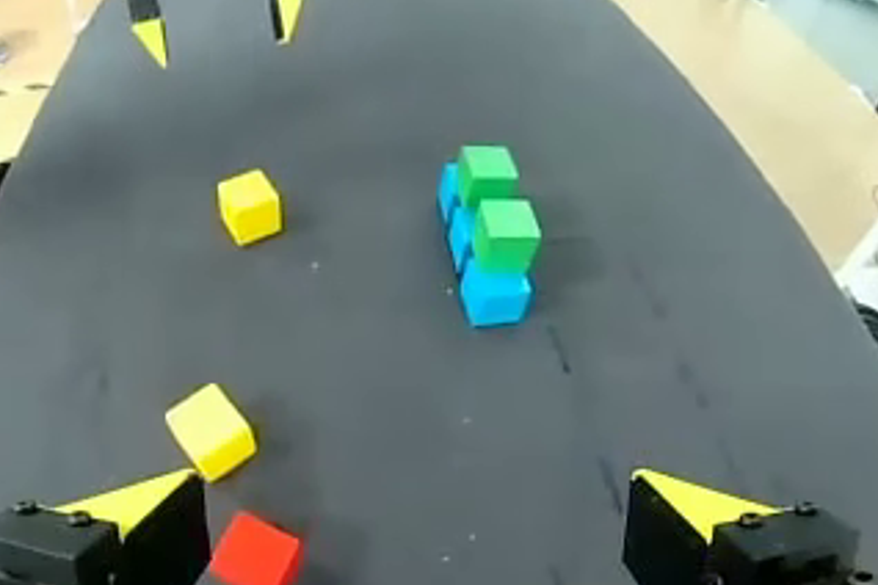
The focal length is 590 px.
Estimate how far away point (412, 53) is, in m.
0.544
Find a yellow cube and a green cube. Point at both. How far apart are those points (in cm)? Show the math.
Yellow cube: at (249, 211), depth ≈ 34.1 cm
Green cube: at (509, 233), depth ≈ 31.4 cm
Difference across the image ≈ 15.4 cm
Depth difference = 34.1 - 31.4 = 2.7 cm
Total distance = √(difference across the image² + depth difference²) = √(15.4² + 2.7²) = 15.6 cm
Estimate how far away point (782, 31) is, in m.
3.260
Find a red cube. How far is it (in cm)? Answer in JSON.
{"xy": [258, 558], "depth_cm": 21.1}
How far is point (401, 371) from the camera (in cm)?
31.7
